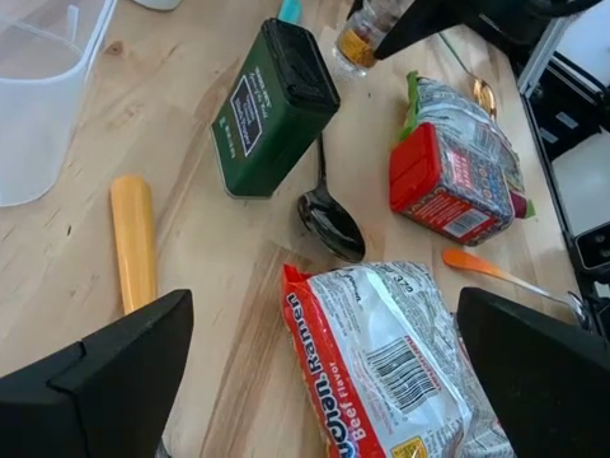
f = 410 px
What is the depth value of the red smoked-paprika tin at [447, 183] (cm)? 28.6 cm.
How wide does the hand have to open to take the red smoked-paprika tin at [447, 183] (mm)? 70 mm.
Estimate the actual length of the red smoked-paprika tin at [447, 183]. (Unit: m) 0.103 m.
